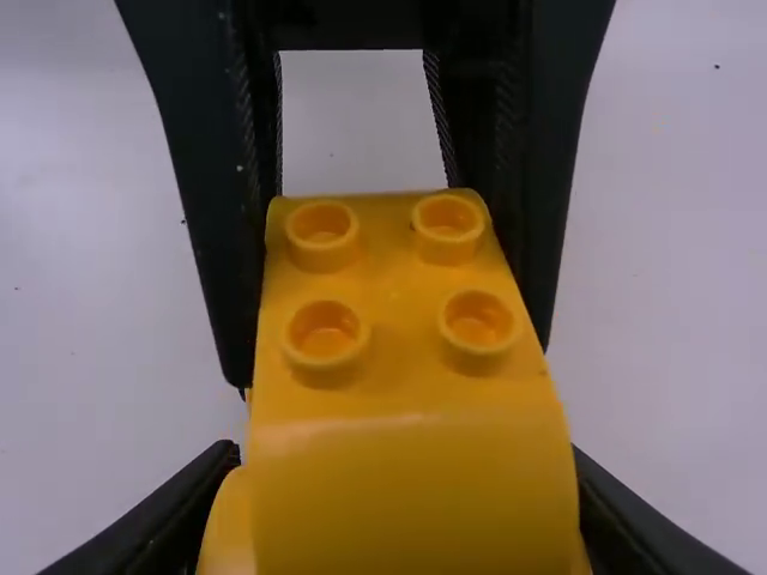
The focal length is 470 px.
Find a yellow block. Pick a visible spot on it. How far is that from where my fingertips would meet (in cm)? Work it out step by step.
Where the fingertips would meet: pixel (388, 465), depth ≈ 9.5 cm
Yellow block: pixel (409, 449), depth ≈ 5.1 cm
Forward = object depth − fingertip depth = 5.1 − 9.5 = -4.4 cm
Right of the fingertips ≈ 0.2 cm
Down from the fingertips ≈ -1.8 cm
Total distance = √(forward² + right² + down²) = √((-4.4)² + 0.2² + (-1.8)²) = 4.8 cm
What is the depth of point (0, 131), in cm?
18.2
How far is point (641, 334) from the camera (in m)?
0.134
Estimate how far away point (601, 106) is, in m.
0.221
